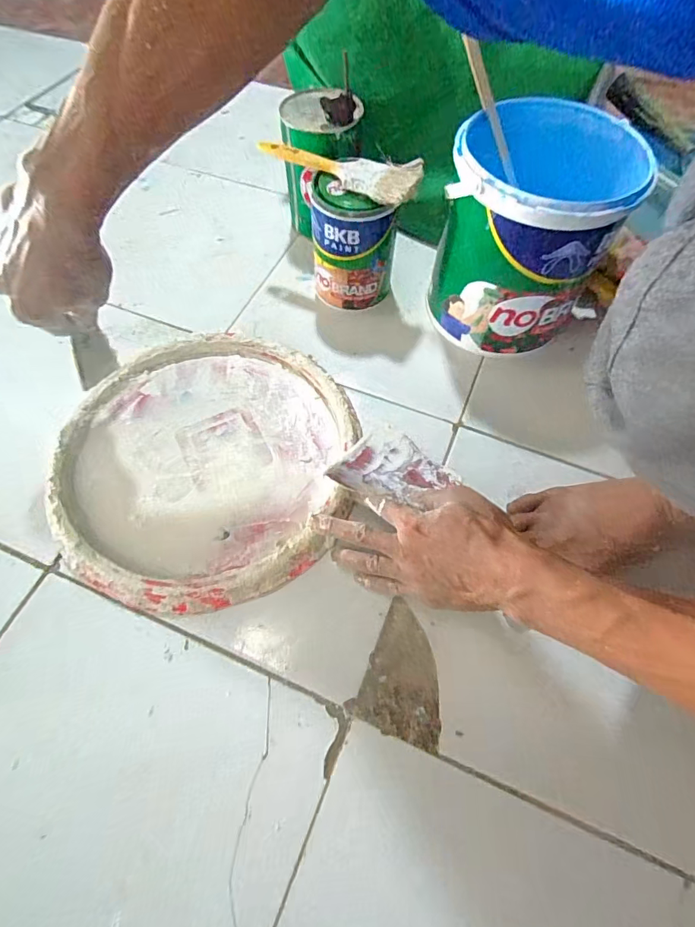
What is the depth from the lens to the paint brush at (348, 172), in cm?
47.9
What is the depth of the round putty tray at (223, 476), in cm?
45.8
